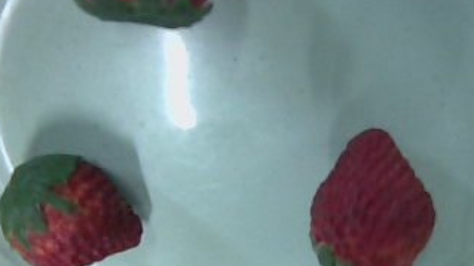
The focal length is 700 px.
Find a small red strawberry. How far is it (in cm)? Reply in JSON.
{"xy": [370, 211], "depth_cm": 17.8}
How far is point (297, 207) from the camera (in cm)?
20.2
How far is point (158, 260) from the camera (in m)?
0.214
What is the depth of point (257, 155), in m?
0.192
